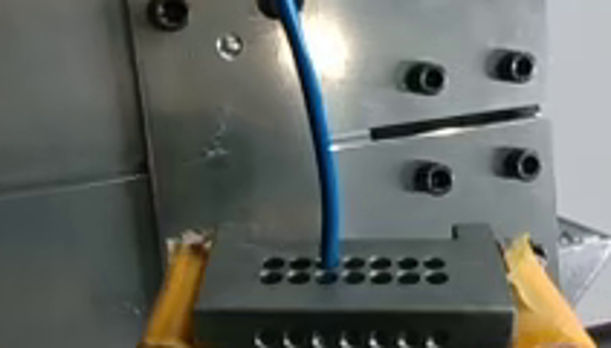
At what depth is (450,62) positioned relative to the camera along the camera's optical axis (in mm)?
254

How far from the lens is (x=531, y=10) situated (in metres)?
0.259

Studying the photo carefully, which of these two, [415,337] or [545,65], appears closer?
[415,337]

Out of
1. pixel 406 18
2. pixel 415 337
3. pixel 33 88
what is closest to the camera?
pixel 415 337

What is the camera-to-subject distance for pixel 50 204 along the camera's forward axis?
227 mm

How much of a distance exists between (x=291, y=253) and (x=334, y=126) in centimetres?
12.8

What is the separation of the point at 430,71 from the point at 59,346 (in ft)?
0.416

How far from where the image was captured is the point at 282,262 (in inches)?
4.73

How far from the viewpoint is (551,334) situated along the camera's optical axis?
111 millimetres

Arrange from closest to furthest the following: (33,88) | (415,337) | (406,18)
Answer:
(415,337) → (33,88) → (406,18)

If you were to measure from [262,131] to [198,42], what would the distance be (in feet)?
0.096

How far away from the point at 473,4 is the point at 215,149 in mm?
87

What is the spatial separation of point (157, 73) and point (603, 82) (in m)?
0.163

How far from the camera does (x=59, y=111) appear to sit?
224mm

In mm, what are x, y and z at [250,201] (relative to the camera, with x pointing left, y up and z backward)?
(15, -7, -238)

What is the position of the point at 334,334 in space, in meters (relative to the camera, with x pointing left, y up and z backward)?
(-0.004, -0.020, -0.110)

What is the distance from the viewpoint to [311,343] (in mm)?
111

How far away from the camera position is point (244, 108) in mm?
233

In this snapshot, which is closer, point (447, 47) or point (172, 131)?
point (172, 131)

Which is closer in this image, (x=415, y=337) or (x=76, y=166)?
(x=415, y=337)

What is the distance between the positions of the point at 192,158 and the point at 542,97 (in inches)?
4.32

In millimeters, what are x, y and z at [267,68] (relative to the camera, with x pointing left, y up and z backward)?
(10, 28, -233)

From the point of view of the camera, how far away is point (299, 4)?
0.770ft
